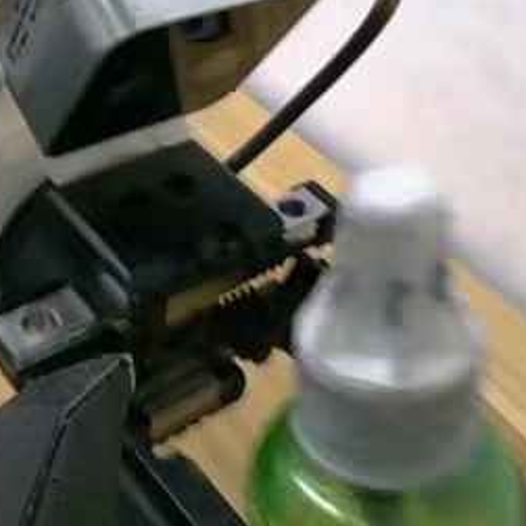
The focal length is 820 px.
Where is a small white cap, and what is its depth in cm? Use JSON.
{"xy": [387, 345], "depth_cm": 11.6}
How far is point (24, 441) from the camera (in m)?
0.08
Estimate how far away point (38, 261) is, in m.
0.16
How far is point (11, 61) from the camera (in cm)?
13.4
